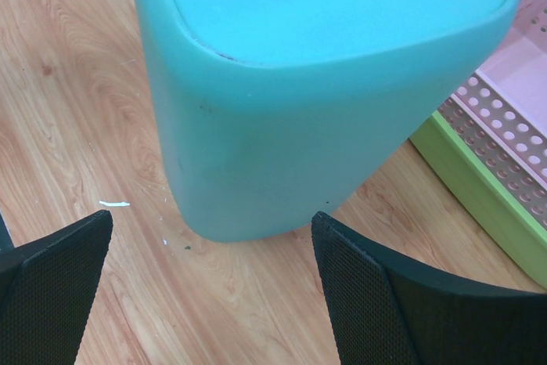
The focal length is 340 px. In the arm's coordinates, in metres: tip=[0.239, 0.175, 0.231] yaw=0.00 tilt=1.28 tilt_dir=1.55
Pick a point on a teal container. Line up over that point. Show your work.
Teal container: at (301, 77)
Spot straight below the gripper: (204, 277)
Error right in the image ≈ 0.035 m
Error up in the image ≈ 0.050 m
Image right, in the arm's axes = (cos(yaw), sin(yaw)) = (cos(0.00), sin(0.00)) = (1.000, 0.000)
Image up, in the arm's axes = (-sin(yaw), cos(yaw)) = (0.000, 1.000)
Move = error right × image right + error up × image up = 0.035 × (1.000, 0.000) + 0.050 × (0.000, 1.000) = (0.035, 0.050) m
Target = tip + move = (0.239, 0.175) + (0.035, 0.050) = (0.274, 0.225) m
Length of the move = √(0.035² + 0.050²) = 0.061 m
Lined up to begin with (within 0.02 m)? 0.061 ≥ 0.02, so no
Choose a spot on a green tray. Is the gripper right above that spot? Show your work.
Green tray: at (527, 243)
Spot straight below the gripper: (204, 277)
Error right in the image ≈ 0.307 m
Error up in the image ≈ 0.027 m
Image right, in the arm's axes = (cos(yaw), sin(yaw)) = (cos(0.00), sin(0.00)) = (1.000, 0.000)
Image up, in the arm's axes = (-sin(yaw), cos(yaw)) = (0.000, 1.000)
Move = error right × image right + error up × image up = 0.307 × (1.000, 0.000) + 0.027 × (0.000, 1.000) = (0.307, 0.027) m
Target = tip + move = (0.239, 0.175) + (0.307, 0.027) = (0.546, 0.202) m
Length of the move = √(0.307² + 0.027²) = 0.308 m
Lined up (within 0.02 m)? 0.308 ≥ 0.02, so no
